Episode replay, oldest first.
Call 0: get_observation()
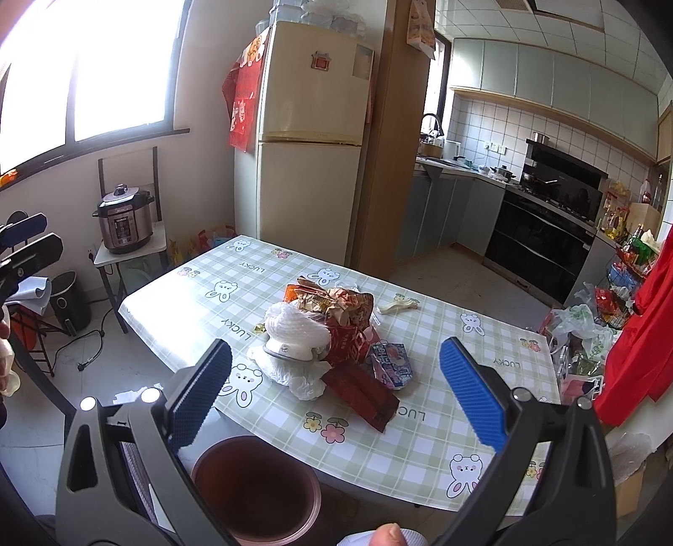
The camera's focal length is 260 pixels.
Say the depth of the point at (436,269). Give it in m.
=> 1.977 m.
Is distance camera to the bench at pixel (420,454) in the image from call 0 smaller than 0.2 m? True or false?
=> False.
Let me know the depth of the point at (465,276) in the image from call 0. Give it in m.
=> 1.948 m.
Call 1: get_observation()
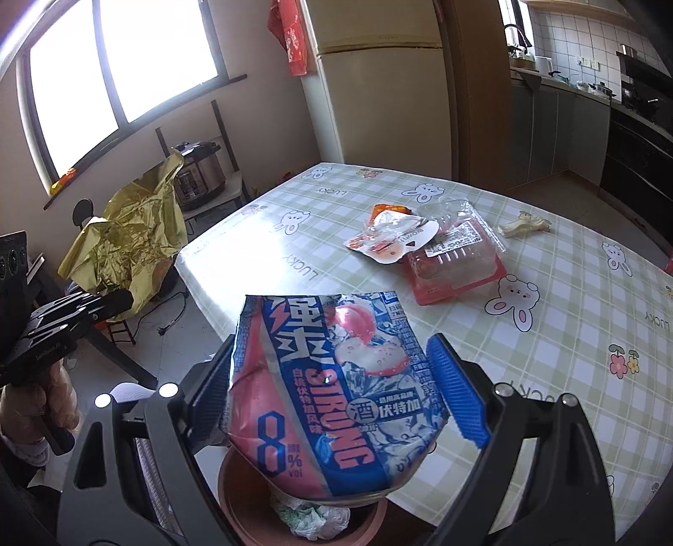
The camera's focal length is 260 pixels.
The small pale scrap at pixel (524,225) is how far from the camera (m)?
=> 0.389 m.
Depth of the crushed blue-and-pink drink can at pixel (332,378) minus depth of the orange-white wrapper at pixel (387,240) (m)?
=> -0.287 m.
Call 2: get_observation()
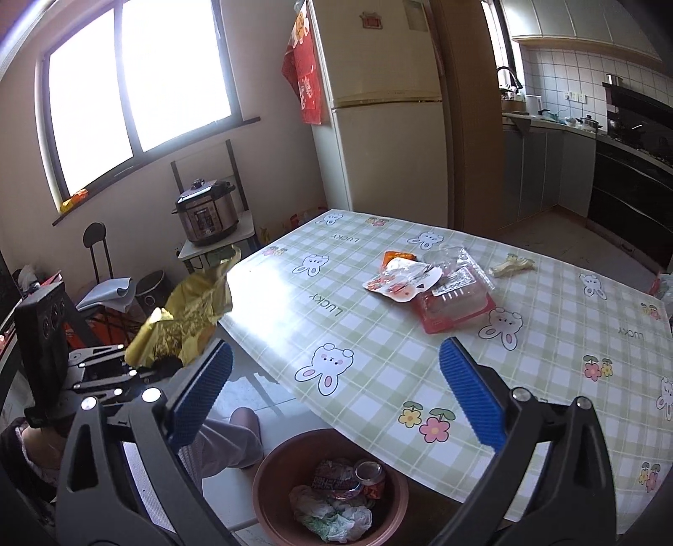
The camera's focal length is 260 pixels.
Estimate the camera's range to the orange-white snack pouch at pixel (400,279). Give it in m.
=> 0.479 m.
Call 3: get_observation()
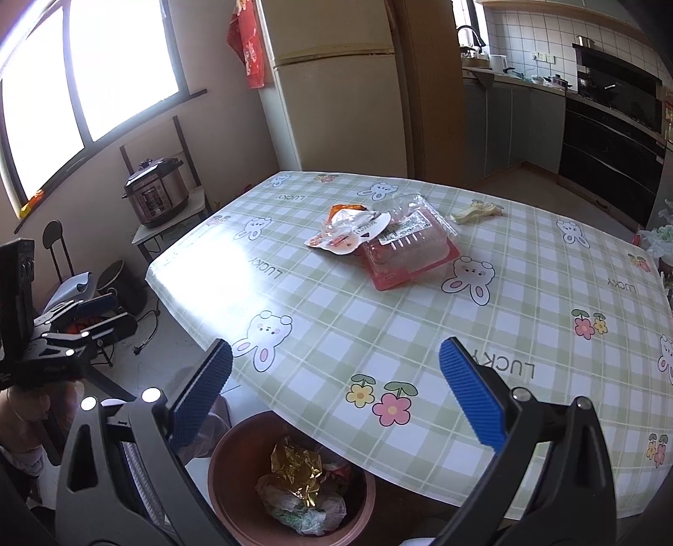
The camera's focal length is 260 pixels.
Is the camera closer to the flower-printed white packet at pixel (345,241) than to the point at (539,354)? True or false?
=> False.
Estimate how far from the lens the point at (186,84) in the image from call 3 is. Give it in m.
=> 0.921 m.
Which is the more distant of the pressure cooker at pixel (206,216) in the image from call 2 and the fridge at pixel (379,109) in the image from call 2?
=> The pressure cooker.
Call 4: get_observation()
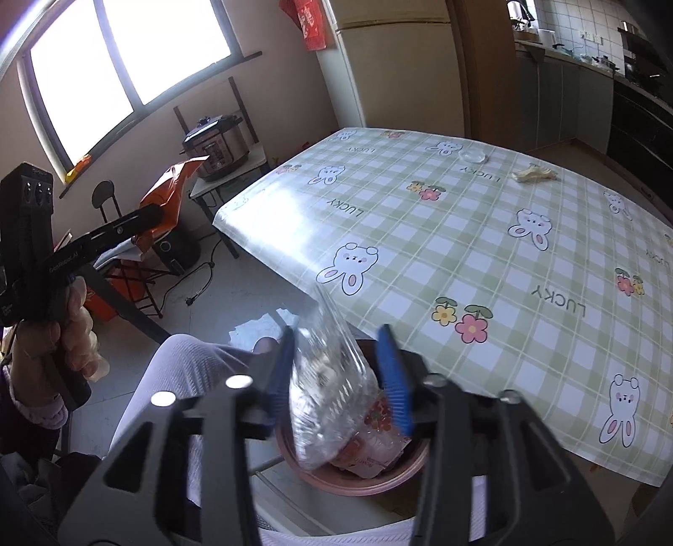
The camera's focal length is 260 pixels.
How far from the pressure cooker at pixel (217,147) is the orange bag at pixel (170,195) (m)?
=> 0.944 m.
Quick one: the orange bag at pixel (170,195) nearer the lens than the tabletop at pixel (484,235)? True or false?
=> True.
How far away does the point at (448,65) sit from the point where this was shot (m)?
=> 0.710 m.
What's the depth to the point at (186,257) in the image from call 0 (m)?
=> 1.373 m.
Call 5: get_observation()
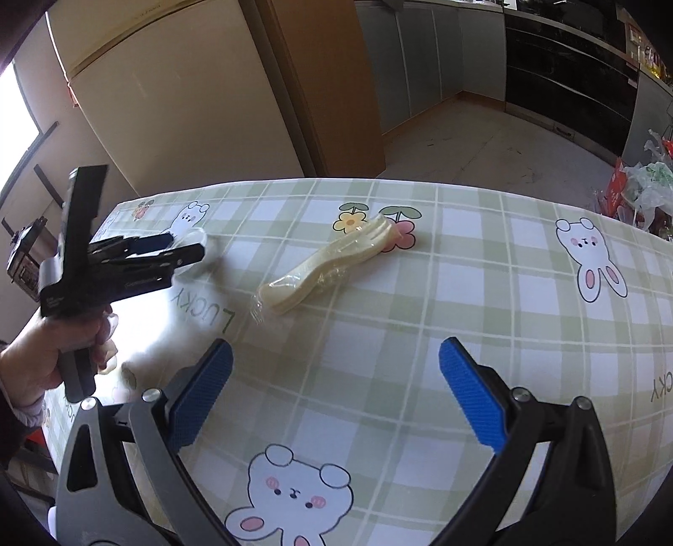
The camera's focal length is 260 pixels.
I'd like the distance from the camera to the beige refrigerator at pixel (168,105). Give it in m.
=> 0.428 m.
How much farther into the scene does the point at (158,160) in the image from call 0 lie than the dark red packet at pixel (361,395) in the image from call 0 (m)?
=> 0.655 m.
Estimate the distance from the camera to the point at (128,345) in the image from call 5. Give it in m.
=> 0.209 m.
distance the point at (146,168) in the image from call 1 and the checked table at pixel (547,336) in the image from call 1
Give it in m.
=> 1.682 m.
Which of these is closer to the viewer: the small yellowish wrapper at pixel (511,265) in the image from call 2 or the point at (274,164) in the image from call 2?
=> The small yellowish wrapper at pixel (511,265) in the image from call 2.
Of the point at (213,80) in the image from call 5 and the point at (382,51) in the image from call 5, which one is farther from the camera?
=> The point at (382,51) in the image from call 5.
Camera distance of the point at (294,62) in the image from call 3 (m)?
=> 0.630 m.
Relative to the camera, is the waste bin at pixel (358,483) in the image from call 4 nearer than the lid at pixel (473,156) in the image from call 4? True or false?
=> True.
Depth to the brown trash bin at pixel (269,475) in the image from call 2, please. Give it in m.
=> 0.351 m.
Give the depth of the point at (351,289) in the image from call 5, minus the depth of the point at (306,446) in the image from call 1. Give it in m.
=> 0.126 m.
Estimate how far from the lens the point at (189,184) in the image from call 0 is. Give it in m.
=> 1.260 m.
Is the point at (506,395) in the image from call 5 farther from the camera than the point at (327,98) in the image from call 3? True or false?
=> False.
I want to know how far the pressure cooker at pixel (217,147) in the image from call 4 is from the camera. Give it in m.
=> 0.918 m.
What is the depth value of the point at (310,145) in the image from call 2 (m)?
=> 1.377 m.
